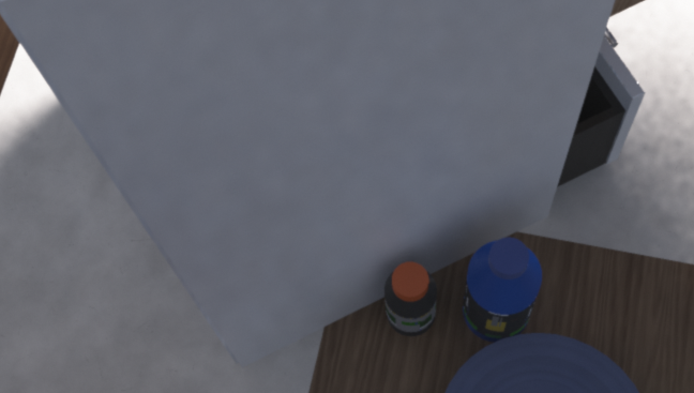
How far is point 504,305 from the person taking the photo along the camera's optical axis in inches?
33.01

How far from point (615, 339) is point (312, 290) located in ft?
0.915

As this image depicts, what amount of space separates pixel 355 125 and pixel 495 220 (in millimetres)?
320

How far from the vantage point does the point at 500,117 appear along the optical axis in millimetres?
720

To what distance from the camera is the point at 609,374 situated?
903 millimetres

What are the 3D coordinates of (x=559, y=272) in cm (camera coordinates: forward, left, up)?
(95.7, -19.1, -6.8)

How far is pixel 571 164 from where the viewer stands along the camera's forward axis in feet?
3.084

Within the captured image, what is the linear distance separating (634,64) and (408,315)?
356mm

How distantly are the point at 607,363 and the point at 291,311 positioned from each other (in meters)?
0.273

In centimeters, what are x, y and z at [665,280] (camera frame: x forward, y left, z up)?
(94.9, -28.3, -7.4)

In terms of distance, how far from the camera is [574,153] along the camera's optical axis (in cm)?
91.9

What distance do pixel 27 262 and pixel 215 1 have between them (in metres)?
0.611

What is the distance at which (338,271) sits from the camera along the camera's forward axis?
839 mm

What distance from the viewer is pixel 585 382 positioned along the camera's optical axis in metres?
0.909

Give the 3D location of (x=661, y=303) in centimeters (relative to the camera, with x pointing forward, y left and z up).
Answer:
(94.1, -27.7, -9.4)

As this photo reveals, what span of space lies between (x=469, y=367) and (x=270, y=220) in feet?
0.990

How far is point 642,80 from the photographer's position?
1026 mm

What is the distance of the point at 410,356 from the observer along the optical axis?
93.6 cm
